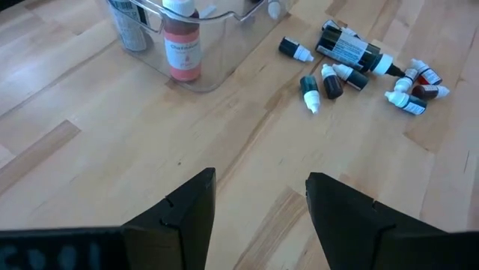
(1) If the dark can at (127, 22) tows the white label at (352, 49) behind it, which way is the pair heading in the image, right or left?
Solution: left
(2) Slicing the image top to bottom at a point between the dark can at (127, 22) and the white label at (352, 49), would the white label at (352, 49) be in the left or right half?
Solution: right
